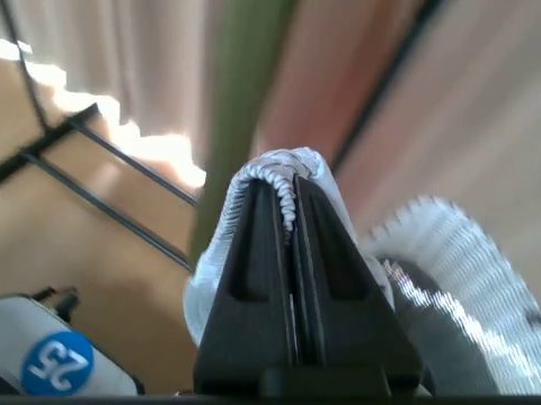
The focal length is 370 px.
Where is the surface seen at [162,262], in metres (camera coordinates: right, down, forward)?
(-0.259, 0.145, 0.870)

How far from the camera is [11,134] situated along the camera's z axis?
0.960m

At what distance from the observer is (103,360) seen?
22.06 inches

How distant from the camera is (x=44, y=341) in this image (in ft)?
1.792

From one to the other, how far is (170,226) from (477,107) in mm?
697

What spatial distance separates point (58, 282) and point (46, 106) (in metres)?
0.529

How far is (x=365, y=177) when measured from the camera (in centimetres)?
83.5

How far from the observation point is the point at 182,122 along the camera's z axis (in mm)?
952

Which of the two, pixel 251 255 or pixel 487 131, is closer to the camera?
pixel 251 255

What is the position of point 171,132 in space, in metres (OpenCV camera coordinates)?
(-0.271, -0.193, 0.994)

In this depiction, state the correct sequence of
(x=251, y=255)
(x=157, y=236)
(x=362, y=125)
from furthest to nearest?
1. (x=157, y=236)
2. (x=362, y=125)
3. (x=251, y=255)

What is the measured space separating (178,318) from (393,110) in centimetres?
63.0

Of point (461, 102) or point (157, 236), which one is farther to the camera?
point (157, 236)

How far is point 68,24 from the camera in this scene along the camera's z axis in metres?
0.811

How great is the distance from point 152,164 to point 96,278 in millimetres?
329

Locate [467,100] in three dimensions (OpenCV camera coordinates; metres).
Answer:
(0.330, -0.172, 0.625)

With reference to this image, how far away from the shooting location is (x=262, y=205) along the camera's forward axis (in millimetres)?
99

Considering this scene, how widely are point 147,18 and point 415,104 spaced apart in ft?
1.794

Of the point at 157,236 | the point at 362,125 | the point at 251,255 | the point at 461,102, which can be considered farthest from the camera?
the point at 157,236

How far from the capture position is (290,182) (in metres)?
0.106

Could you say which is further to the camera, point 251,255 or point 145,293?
point 145,293

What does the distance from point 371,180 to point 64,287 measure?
73.7cm

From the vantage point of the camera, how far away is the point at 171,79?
841 mm
